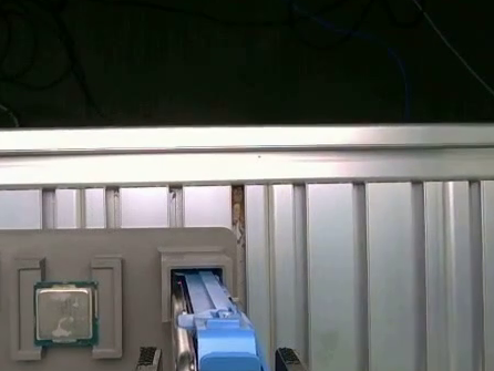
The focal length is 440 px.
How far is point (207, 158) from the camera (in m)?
0.281
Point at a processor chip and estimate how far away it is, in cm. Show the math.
Position in the image: (65, 306)
Edges: (65, 282), (66, 344)
Apparent span = sqrt((66 - 65)^2 + (344 - 282)^2) = 62 px
Real span ≈ 3.6 cm
Depth = focal length * real span / apparent span = 440 * 3.6 / 62 = 25.5 cm
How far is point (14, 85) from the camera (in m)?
1.091
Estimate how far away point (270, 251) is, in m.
0.284
